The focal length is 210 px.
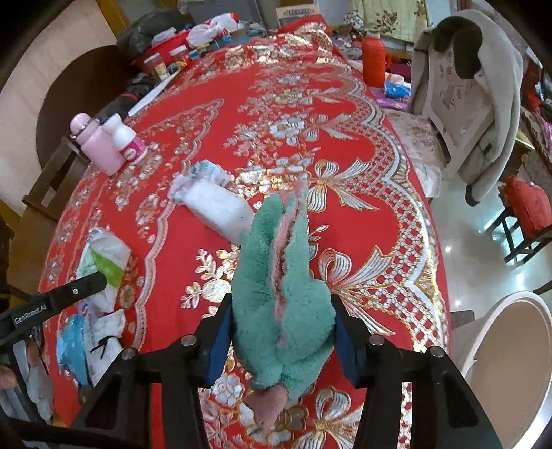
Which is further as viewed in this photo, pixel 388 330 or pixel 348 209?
pixel 348 209

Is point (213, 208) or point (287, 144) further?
point (287, 144)

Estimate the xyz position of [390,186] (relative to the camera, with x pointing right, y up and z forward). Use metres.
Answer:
(0.106, 0.056, 0.176)

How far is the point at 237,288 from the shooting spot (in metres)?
0.109

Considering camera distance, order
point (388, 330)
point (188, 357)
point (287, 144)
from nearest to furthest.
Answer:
point (188, 357) → point (388, 330) → point (287, 144)

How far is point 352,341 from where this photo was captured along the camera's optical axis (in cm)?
7.1

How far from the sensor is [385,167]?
18.7cm

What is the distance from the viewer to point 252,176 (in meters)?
0.217

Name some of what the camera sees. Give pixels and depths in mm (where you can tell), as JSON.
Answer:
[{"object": "white bin", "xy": [510, 352]}, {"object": "green cloth", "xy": [276, 276], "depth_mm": 92}, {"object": "chair", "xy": [473, 114]}, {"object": "foam block", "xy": [220, 207], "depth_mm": 156}]

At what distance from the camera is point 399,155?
19.2cm

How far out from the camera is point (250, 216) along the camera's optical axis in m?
0.168

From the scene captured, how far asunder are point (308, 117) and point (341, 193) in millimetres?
145

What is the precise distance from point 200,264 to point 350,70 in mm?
475

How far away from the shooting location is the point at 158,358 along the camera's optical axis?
64mm

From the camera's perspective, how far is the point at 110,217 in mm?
265

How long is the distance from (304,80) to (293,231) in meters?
0.380

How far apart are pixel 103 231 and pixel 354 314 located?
247mm

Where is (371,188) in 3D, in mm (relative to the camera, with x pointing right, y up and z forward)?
(87, 53, 179)
